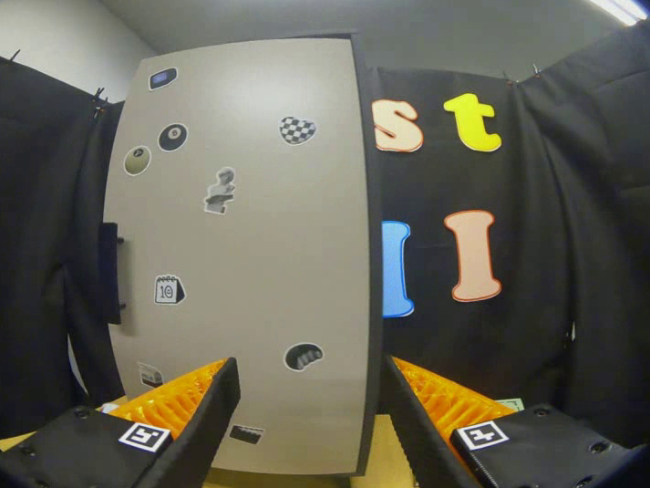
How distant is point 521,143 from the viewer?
0.789 meters

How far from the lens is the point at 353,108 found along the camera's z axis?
34.3cm

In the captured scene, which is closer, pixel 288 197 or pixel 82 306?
pixel 288 197

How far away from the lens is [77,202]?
758 millimetres

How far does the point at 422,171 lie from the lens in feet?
2.773

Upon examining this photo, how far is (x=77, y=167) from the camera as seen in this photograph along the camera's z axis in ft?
2.515

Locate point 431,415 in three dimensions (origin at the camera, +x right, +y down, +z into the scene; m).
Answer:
(0.041, 0.072, 0.085)

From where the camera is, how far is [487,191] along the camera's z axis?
2.633ft

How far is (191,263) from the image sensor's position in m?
0.313

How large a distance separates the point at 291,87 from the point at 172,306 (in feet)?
1.174

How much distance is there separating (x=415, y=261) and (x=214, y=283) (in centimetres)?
62.2

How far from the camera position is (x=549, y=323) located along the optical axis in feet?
2.161

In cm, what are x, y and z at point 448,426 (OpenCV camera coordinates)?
(4.5, 7.2, 7.6)

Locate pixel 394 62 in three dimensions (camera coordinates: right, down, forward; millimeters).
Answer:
(305, -863, 977)

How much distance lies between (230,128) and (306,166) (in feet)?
0.380

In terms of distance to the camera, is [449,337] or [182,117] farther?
[449,337]

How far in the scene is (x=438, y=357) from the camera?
74.6cm

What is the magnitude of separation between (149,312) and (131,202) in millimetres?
162

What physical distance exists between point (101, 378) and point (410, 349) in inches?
43.34

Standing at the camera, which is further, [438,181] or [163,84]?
[438,181]

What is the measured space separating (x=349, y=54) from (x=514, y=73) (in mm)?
1089
